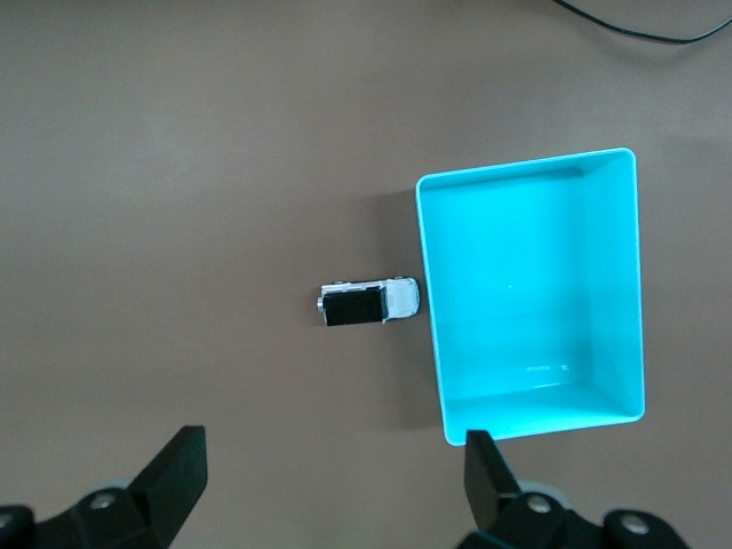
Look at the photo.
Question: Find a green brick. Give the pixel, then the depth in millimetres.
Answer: I don't see the green brick anywhere in the frame.

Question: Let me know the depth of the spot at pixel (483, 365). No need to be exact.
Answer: I'd say 623 millimeters.

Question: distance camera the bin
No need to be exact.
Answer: Looks like 610 millimeters.

